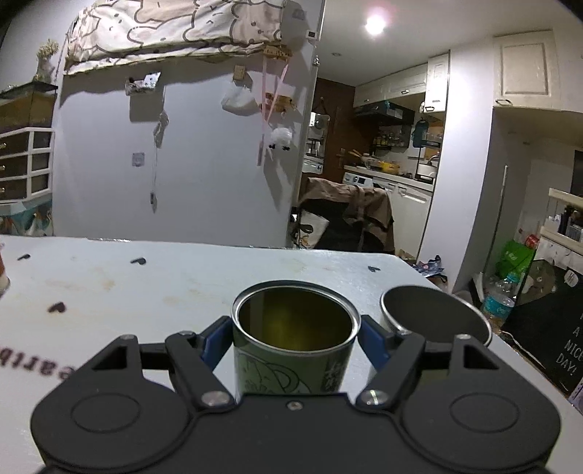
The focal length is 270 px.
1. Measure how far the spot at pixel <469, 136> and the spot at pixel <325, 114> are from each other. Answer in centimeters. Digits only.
206
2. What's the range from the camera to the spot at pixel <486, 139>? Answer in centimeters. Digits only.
116
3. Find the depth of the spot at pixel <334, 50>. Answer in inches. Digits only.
76
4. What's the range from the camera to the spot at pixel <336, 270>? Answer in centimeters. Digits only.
47
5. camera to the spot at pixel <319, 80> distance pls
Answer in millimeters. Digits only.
2799
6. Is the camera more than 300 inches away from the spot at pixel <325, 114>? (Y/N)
N
